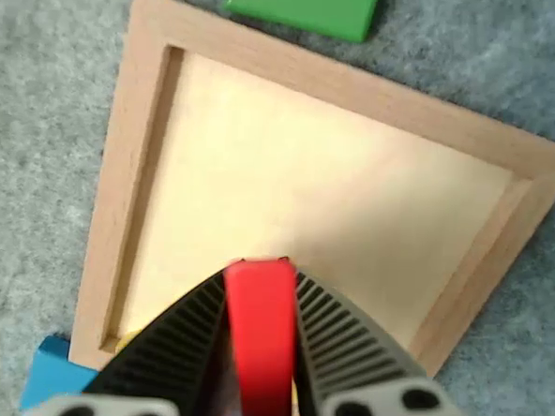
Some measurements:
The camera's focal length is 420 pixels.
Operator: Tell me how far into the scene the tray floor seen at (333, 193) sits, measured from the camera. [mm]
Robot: 124
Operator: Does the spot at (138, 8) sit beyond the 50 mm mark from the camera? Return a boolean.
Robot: True
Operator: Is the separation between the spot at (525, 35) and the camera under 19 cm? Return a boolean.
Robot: True
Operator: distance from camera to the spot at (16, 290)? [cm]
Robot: 14.4
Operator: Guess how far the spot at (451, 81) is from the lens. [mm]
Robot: 113
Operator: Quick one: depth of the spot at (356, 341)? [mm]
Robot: 91
